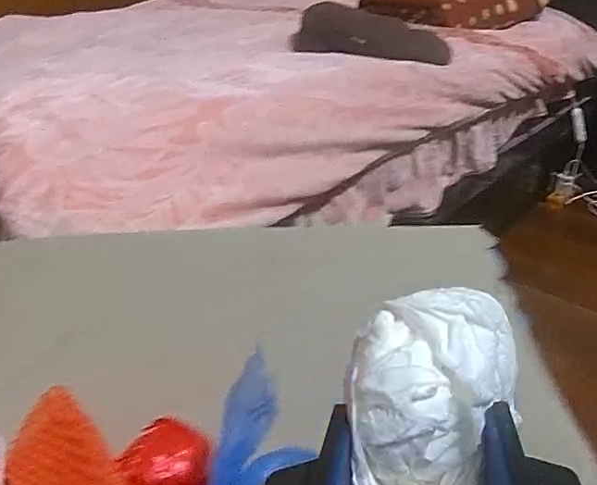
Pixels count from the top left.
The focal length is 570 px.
Relative to the camera, the dark brown folded cloth at [369, 32] sits at a depth of 110 cm.
Relative to the camera, the brown dotted cushion at [466, 2] sits at a depth of 153 cm.
Relative to the camera, the grey worktop at [124, 310] sits at a depth of 40 cm.
Relative to the camera, the bed at [198, 106] sits at a depth of 76 cm.
